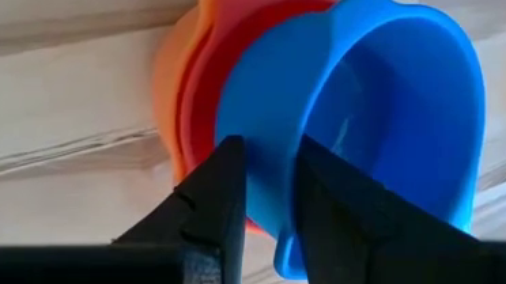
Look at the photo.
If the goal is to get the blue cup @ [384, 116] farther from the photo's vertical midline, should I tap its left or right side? Left.
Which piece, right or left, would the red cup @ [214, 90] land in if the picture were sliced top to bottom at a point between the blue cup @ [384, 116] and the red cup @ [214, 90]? Left.
